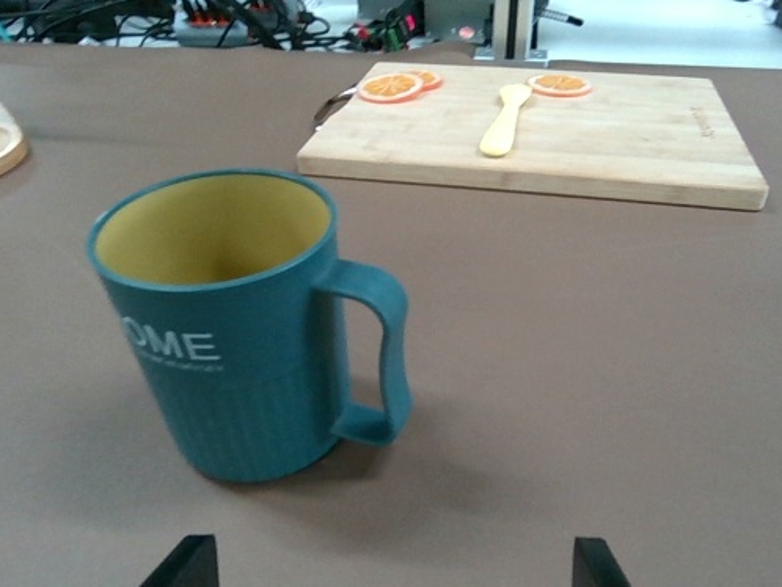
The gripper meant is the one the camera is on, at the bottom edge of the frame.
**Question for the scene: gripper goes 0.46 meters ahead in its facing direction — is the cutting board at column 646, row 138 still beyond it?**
Nope

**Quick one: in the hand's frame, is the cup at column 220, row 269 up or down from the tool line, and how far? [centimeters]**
8.5 centimeters up

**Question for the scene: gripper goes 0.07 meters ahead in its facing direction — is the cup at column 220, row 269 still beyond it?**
Yep

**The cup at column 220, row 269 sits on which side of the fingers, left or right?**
Left

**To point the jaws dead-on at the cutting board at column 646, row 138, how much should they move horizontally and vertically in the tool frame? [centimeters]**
17.4 centimeters to the right, 19.2 centimeters up

